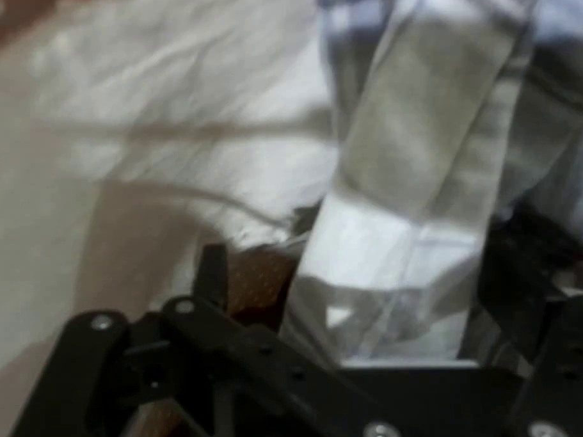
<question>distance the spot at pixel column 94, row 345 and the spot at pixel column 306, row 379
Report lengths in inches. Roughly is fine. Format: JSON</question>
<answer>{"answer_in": 2}</answer>
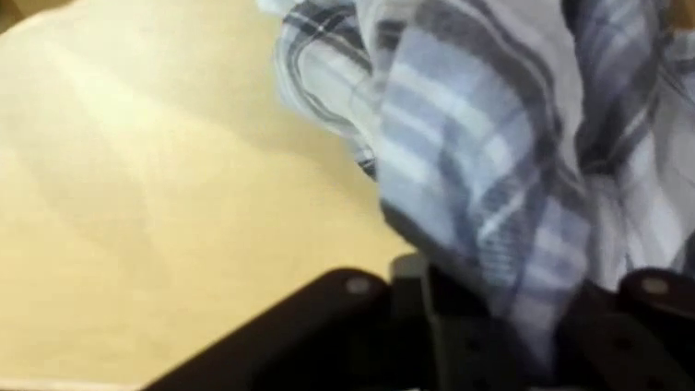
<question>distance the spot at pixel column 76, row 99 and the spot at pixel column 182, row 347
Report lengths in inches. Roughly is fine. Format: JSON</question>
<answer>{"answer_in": 8}</answer>
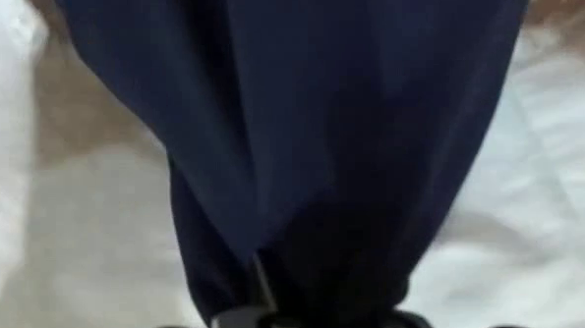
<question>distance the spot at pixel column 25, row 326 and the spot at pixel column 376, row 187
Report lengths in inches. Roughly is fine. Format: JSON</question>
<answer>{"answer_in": 7}</answer>
